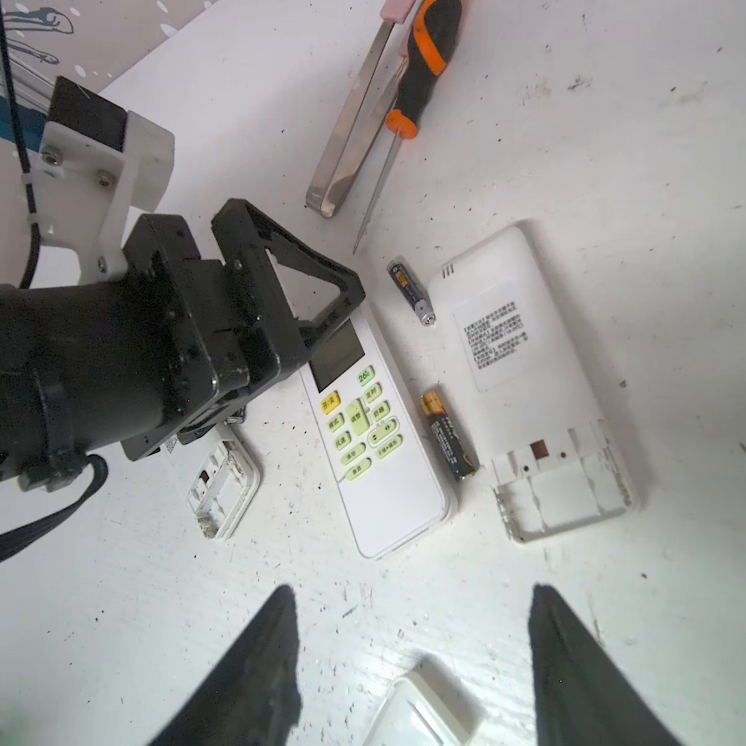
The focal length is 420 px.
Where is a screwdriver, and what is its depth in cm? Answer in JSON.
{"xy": [421, 51], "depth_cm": 24.0}
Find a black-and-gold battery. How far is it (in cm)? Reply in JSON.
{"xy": [449, 436], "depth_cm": 19.9}
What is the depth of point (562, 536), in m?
0.174
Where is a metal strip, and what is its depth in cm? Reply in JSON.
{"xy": [354, 129], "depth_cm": 27.6}
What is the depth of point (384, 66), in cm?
28.3
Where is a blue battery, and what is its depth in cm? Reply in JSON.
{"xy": [409, 291], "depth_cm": 22.6}
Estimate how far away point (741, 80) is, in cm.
17.1
